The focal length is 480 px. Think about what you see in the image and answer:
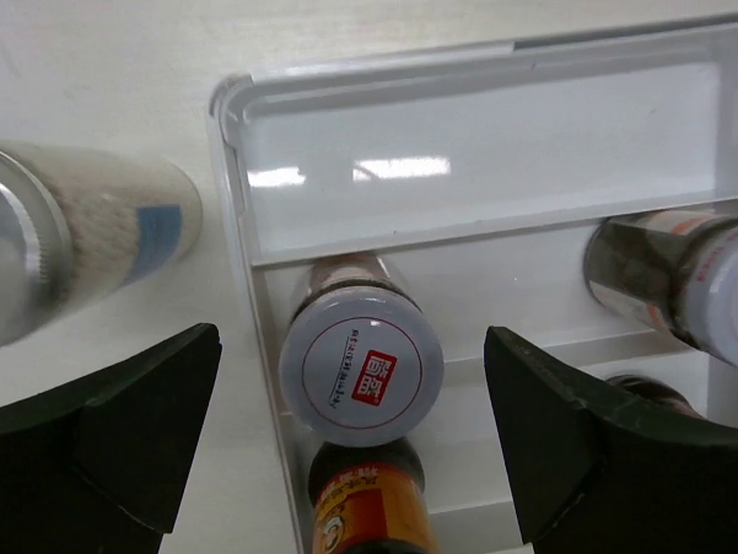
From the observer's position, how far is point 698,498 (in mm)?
54

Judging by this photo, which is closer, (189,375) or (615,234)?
(189,375)

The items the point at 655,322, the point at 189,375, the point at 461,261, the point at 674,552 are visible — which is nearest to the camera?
the point at 674,552

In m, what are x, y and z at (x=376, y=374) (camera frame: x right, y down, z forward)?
(0.003, 0.036, 0.177)

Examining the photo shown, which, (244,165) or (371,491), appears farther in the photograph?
(244,165)

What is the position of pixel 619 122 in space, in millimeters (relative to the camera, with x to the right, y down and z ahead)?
(137, -84, 262)

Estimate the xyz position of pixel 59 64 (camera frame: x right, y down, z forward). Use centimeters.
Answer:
(-15.7, -10.8, 24.3)

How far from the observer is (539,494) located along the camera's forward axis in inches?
3.99

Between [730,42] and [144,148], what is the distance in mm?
309

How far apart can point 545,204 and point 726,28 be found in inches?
4.39

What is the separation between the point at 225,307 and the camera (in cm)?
27.4

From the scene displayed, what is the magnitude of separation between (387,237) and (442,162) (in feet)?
0.164

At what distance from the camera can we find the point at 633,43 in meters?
0.232

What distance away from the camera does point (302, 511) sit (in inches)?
10.99

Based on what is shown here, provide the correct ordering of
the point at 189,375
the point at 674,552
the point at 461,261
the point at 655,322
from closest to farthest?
the point at 674,552
the point at 189,375
the point at 655,322
the point at 461,261

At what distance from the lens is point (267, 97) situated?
24.3 centimetres

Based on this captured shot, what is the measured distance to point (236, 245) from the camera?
0.229 m

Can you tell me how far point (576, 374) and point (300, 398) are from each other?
0.349ft

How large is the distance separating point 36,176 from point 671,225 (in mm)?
246

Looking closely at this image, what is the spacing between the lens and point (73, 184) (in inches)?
5.41

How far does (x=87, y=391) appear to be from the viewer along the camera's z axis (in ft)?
0.299

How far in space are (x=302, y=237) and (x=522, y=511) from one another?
0.183 meters
